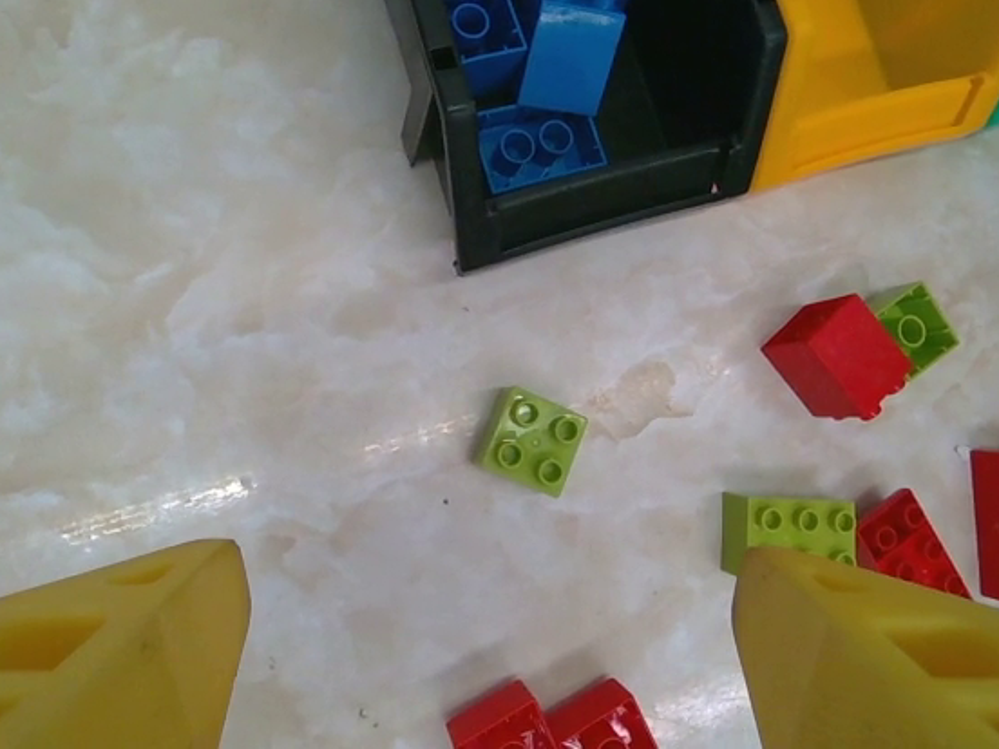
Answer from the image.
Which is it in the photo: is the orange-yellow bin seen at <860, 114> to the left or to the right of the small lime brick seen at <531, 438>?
Right
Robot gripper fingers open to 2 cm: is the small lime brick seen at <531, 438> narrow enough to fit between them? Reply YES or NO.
NO
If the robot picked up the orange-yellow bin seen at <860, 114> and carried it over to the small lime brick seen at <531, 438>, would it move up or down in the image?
Down
